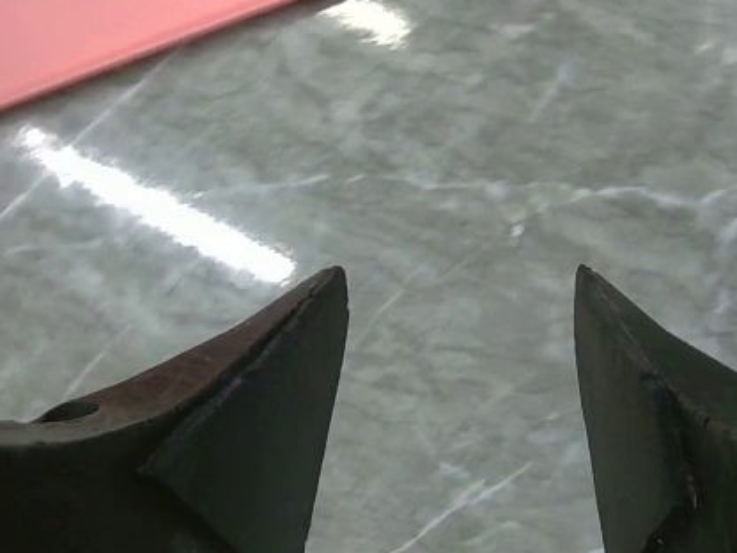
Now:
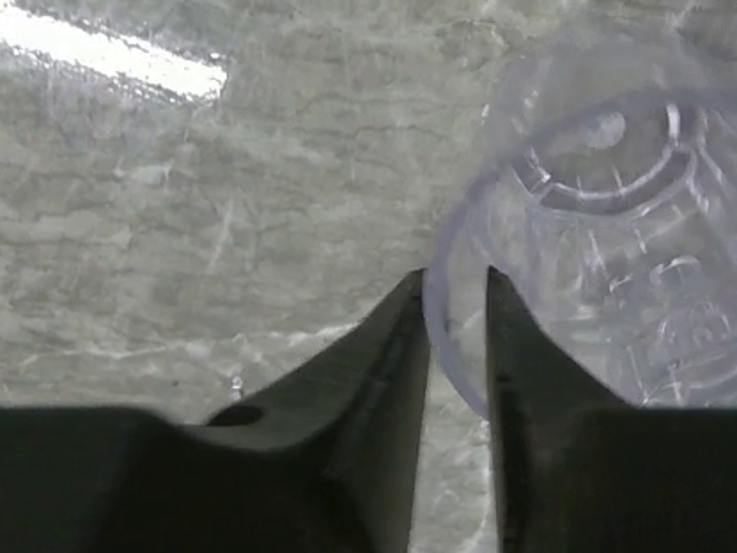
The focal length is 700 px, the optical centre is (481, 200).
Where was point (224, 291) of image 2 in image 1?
[535, 139]
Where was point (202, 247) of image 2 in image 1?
[532, 97]
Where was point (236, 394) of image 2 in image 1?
[512, 242]
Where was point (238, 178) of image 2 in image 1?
[578, 45]
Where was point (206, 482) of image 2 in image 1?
on the gripper
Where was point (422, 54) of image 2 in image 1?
out of view
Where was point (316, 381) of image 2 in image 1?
on the gripper
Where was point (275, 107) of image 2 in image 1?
out of view
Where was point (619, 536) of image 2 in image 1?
on the gripper
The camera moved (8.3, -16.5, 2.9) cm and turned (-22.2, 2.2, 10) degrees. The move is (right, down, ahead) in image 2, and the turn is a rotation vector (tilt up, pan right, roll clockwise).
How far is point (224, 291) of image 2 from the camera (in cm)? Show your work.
In image 1: (535, 139)
Lens distortion: small
With the camera's turn undone = (535, 139) rotated by (22.2, -2.2, -10) degrees = (474, -165)
Parallax in y = -165 - 291 = -456 px
Pixels from centre = -165 - 200 = -365 px
Depth = (focal length * move down - pixels from centre * move ahead) / parallax = (700 * (-16.5) - (-365) * 2.9) / (-456) = (-11550 - (-1058.5)) / (-456) = -10491.5 / (-456) = 23.0 cm
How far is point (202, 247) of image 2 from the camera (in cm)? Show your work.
In image 1: (532, 97)
Lens distortion: small
With the camera's turn undone = (532, 97) rotated by (22.2, -2.2, -10) degrees = (463, -218)
Parallax in y = -218 - 247 = -465 px
Pixels from centre = -218 - 200 = -418 px
Depth = (focal length * move down - pixels from centre * move ahead) / parallax = (700 * (-16.5) - (-418) * 2.9) / (-465) = (-11550 - (-1212.2)) / (-465) = -10337.8 / (-465) = 22.2 cm
